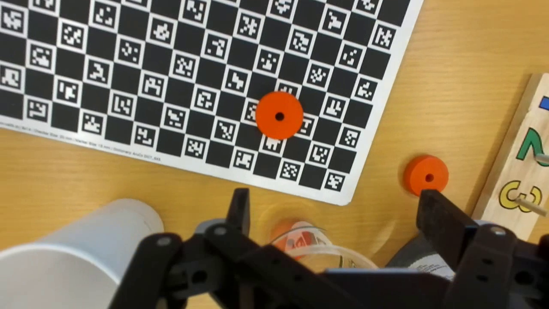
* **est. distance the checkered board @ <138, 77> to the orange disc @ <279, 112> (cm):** 10.9
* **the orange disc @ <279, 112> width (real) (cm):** 3.6
